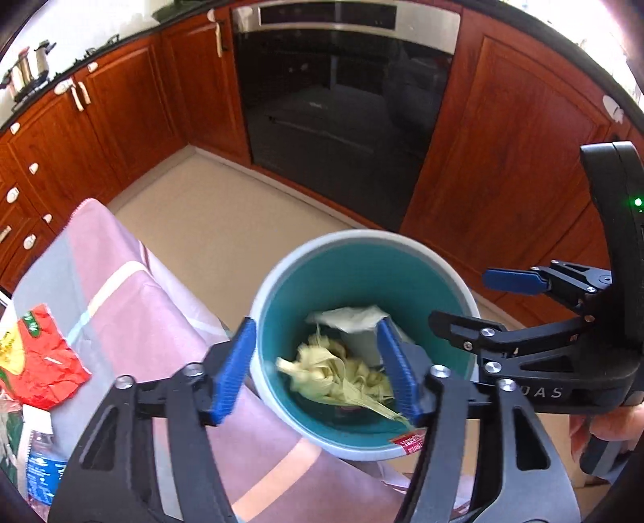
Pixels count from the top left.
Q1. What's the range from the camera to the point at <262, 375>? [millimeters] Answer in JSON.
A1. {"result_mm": 182}

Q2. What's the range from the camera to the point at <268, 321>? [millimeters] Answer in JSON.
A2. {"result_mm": 226}

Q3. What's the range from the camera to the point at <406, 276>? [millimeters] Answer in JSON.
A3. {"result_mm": 291}

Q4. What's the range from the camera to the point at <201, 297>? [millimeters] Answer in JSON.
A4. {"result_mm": 696}

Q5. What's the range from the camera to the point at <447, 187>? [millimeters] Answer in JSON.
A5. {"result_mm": 469}

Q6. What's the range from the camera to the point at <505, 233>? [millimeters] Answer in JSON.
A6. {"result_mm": 436}

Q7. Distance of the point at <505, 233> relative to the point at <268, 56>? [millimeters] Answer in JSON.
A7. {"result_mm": 726}

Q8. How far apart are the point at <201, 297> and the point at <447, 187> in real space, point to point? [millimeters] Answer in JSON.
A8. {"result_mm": 732}

